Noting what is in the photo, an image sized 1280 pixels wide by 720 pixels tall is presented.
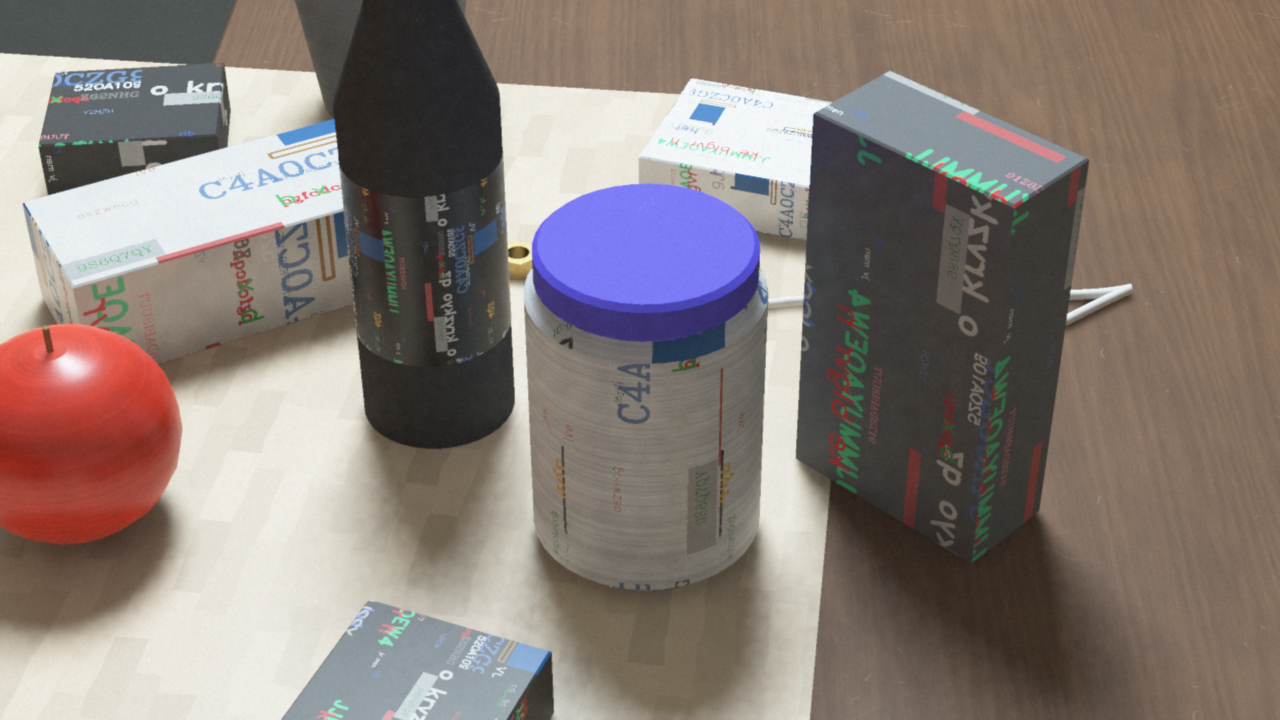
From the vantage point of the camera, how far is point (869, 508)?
0.794 m

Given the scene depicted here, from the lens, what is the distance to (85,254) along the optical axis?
845mm

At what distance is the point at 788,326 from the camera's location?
88.6 cm

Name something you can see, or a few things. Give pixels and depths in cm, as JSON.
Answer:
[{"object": "box", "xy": [738, 152], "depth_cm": 94.3}]

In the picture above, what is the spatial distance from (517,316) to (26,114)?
29.8 cm

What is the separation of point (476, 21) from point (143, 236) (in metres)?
0.301

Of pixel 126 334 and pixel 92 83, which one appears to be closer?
pixel 126 334

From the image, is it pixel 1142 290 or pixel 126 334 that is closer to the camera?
pixel 126 334

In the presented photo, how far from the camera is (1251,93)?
104.0 cm

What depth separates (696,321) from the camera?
68.9 cm

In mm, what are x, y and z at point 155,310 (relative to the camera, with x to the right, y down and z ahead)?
(-194, -20, 852)

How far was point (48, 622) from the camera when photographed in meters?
0.747

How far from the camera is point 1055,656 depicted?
73.2 cm

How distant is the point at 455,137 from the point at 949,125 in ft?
0.561

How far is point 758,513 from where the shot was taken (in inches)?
30.35

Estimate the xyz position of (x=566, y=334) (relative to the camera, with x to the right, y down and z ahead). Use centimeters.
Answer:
(-2.4, -0.8, 69.9)

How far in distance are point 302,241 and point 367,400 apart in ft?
0.270

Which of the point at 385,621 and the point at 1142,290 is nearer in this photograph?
the point at 385,621
